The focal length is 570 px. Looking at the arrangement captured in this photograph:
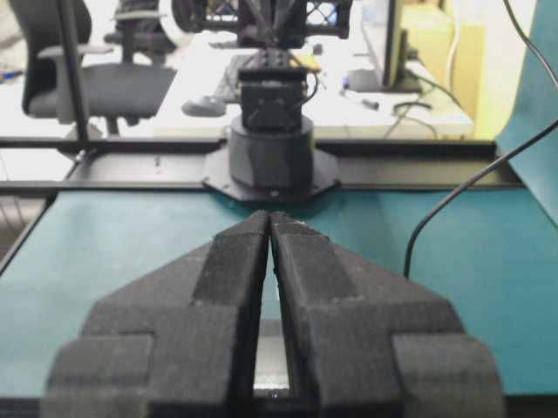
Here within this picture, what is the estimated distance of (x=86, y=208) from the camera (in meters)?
0.754

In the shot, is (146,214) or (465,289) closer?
(465,289)

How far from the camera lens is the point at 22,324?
55.4cm

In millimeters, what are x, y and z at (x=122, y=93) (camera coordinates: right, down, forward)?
(-524, -417, 1939)

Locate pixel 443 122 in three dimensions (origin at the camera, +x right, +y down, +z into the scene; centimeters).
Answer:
(33.0, -18.2, 110.9)

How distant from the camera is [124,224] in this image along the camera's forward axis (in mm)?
721

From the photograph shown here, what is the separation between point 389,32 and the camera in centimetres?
118.6

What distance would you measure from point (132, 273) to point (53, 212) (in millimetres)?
184

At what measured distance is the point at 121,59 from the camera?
2216 millimetres

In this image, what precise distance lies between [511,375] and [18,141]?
81.1 cm

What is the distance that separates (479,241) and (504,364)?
0.719 feet

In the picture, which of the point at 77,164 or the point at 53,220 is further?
the point at 77,164

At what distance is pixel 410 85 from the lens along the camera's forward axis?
128.3cm

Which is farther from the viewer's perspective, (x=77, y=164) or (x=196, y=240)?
(x=77, y=164)

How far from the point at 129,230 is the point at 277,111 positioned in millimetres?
238

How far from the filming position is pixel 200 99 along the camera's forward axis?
1.124m

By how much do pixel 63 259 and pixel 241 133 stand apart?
0.259m

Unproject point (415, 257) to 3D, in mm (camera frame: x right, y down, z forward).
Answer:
(169, 51, 683)

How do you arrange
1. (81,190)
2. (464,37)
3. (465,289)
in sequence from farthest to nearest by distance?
(464,37) → (81,190) → (465,289)

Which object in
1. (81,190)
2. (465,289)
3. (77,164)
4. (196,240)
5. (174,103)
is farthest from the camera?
(174,103)

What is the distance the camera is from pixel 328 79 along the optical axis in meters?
1.322

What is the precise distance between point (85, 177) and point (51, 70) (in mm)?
1326

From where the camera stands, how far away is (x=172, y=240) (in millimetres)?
692
